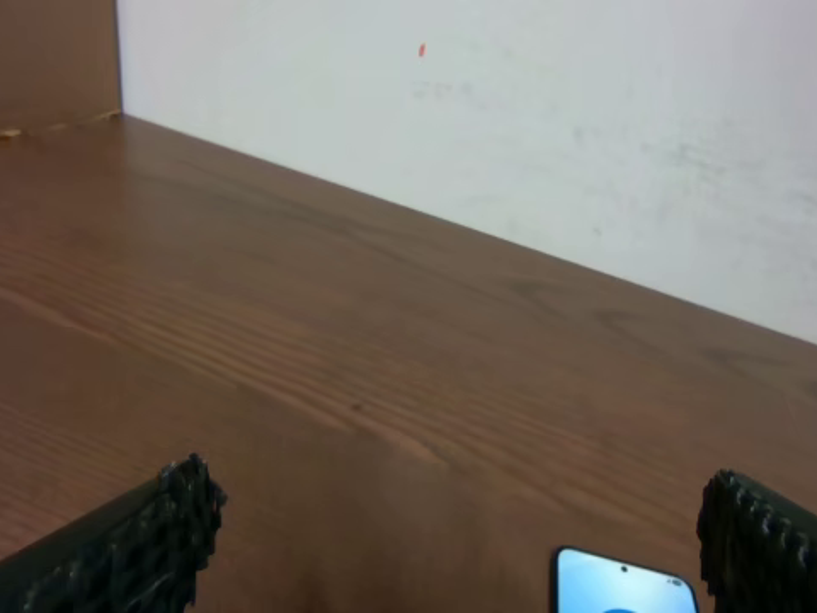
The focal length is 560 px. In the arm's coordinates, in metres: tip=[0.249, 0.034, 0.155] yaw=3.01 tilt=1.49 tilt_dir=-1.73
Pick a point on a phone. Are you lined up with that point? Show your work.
Phone: pixel (599, 584)
Spot straight below the gripper: below the image
Offset right in the image: about 0.114 m
Offset up in the image: about 0.099 m
Image right, in the arm's axes = (cos(yaw), sin(yaw)) = (cos(3.01), sin(3.01)) = (-0.991, 0.131)
Image up, in the arm's axes = (-sin(yaw), cos(yaw)) = (-0.131, -0.991)
Move = offset right * image right + offset up * image up = 0.114 * (-0.991, 0.131) + 0.099 * (-0.131, -0.991) = (-0.126, -0.083) m
Goal = tip + move = (0.249, 0.034) + (-0.126, -0.083) = (0.123, -0.049) m
Length of the move = sqrt((-0.126)^2 + (-0.083)^2) = 0.151 m
Lined up (within 0.02 m)? 0.151 >= 0.02, so no
